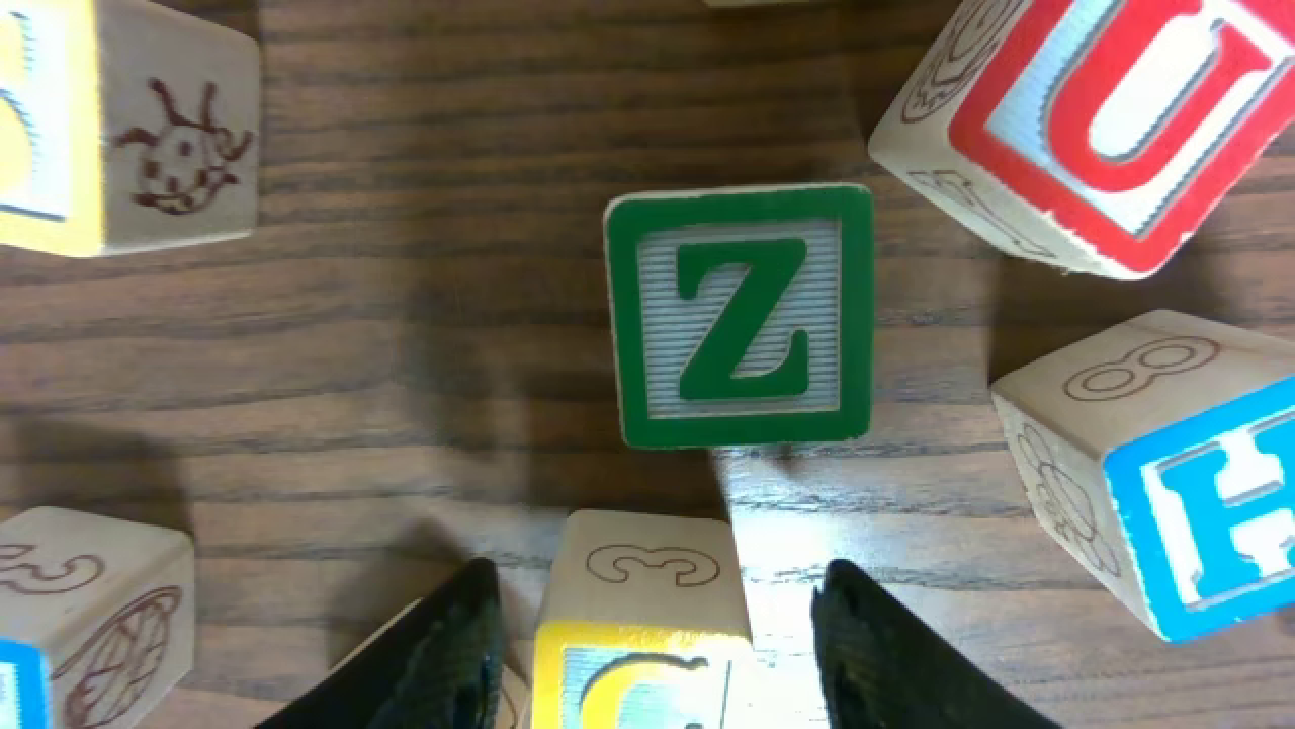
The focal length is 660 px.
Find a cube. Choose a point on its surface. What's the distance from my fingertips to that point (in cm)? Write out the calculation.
Where the fingertips would meet: at (645, 597), depth ≈ 9.5 cm
Cube: at (1148, 416), depth ≈ 8.1 cm
Forward = object depth - fingertip depth = 8.1 - 9.5 = -1.4 cm
Right of the fingertips ≈ 6.2 cm
Down from the fingertips ≈ -2.7 cm
Total distance = sqrt(forward^2 + right^2 + down^2) = sqrt((-1.4)^2 + 6.2^2 + (-2.7)^2) = 6.9 cm
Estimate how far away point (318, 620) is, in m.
0.12
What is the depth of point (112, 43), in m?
0.07
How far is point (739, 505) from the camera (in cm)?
11.5
